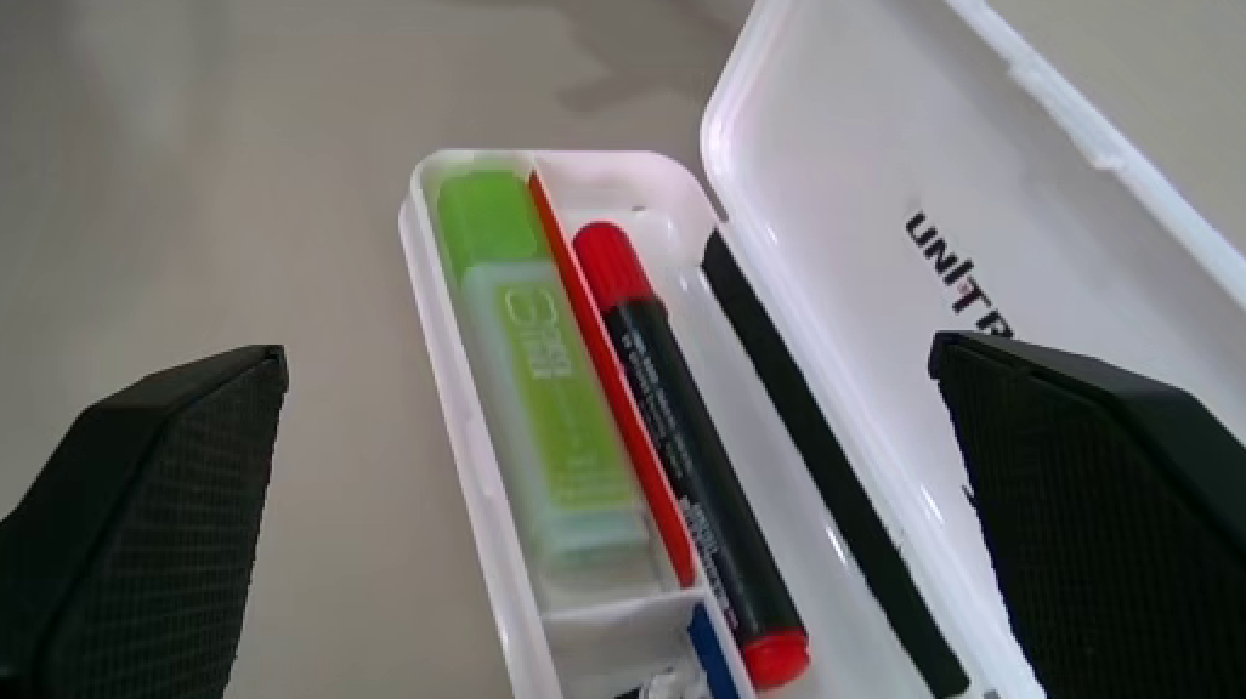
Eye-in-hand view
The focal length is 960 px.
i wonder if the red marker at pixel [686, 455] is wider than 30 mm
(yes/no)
no
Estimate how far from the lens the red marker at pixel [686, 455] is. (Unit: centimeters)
21.8 cm
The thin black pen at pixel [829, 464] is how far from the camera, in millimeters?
237 mm
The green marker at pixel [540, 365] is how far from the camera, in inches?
8.9 in
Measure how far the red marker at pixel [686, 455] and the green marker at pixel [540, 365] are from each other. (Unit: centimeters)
3.9 cm
